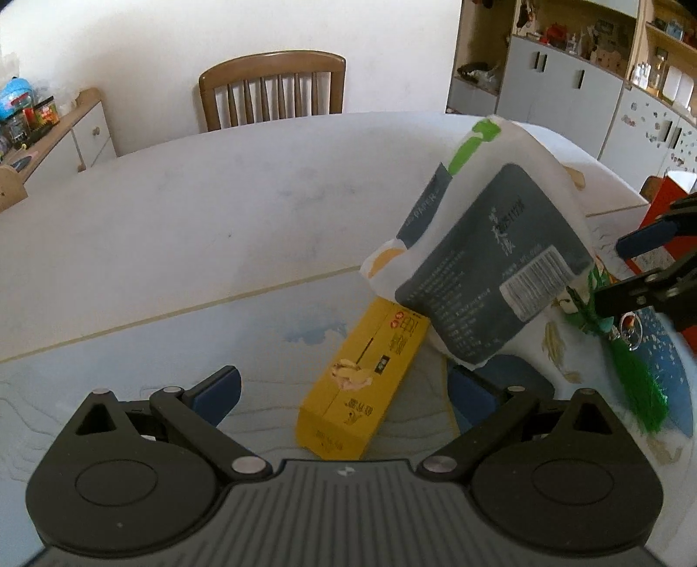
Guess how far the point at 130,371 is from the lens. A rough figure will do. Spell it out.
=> Sixteen centimetres
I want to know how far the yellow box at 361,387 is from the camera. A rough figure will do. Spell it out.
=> Thirteen centimetres
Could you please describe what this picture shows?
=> A dark gripper is in front of a pale table holding a yellow box and a white and grey soft package with a barcode, with a wooden chair and white cabinets in the background.
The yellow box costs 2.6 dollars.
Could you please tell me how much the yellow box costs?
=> 2.6 dollars
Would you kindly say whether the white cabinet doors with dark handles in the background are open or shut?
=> They are shut.
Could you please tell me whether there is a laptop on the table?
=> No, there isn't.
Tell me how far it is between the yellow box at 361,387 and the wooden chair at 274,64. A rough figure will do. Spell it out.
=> One hundred three centimetres
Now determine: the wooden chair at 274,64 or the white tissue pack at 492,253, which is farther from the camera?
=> The wooden chair
